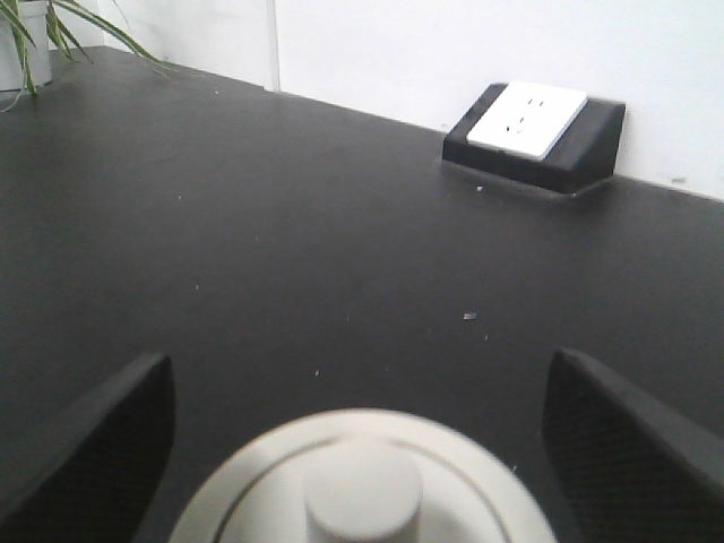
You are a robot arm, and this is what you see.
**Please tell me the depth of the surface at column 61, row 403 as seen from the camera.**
about 10.6 in

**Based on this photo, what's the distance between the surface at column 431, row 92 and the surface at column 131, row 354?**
about 20.3 in

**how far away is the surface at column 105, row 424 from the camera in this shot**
about 3.3 in

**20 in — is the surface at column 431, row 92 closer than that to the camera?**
nope

